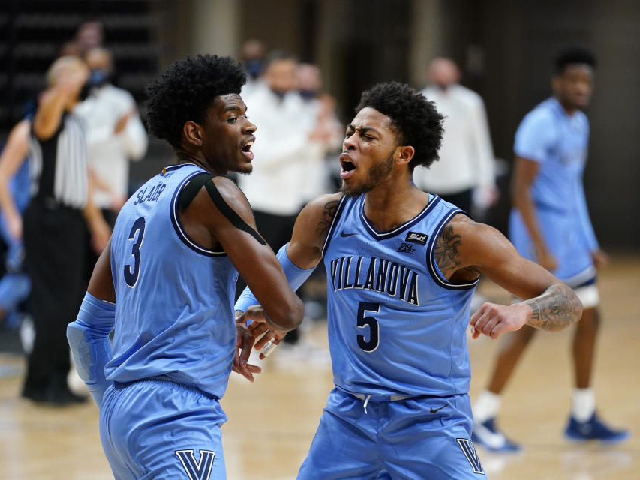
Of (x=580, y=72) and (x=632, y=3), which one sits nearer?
(x=580, y=72)

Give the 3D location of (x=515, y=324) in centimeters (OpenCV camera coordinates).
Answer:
(53, 23, 540)

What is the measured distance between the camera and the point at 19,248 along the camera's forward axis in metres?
14.9

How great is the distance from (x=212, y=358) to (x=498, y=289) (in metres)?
17.6

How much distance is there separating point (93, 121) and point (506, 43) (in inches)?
627

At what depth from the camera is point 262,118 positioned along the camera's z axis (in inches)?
606

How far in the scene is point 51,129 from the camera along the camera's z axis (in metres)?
12.5

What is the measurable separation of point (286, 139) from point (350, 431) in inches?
377

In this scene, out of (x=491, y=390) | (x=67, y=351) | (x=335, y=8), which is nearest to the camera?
(x=491, y=390)

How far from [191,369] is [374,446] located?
2.86 feet

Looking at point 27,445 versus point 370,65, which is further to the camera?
point 370,65

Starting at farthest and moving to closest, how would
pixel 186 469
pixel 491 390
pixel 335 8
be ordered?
pixel 335 8 → pixel 491 390 → pixel 186 469

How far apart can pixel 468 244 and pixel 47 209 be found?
23.6 ft

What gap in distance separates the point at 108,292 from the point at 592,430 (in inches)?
216

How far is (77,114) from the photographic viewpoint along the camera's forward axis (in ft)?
47.0

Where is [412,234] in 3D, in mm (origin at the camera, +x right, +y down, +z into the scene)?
(284, -17, 6082)

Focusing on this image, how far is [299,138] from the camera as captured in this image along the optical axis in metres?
15.6

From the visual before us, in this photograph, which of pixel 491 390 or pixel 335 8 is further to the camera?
pixel 335 8

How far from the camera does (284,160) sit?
50.0ft

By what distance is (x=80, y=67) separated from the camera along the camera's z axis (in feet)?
41.2

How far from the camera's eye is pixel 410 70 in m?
30.0

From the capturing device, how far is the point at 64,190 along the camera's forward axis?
12673mm

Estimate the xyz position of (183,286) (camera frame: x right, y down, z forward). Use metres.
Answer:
(-0.37, 0.13, 5.32)
